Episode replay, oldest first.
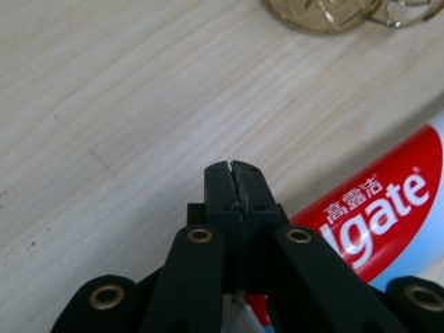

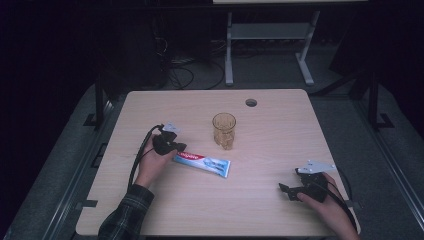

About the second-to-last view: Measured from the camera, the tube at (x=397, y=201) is 4.6 in away.
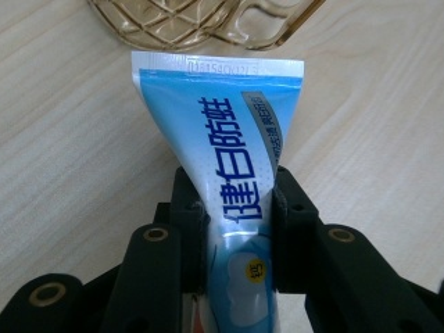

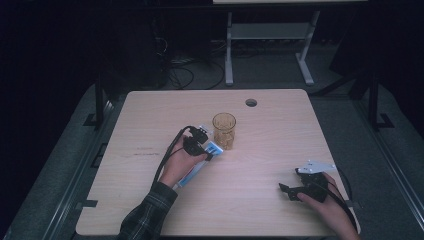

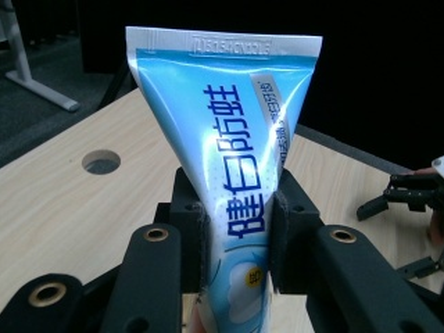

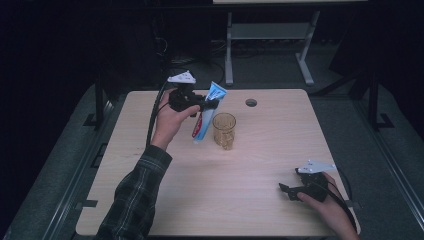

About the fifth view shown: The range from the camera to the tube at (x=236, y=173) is 3.3 in.
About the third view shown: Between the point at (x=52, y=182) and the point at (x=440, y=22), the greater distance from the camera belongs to the point at (x=440, y=22).
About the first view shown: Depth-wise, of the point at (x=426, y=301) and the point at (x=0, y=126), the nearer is the point at (x=426, y=301).
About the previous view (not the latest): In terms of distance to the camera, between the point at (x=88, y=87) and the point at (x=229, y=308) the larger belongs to the point at (x=88, y=87).
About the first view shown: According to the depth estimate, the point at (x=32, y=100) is 5.5 in from the camera.
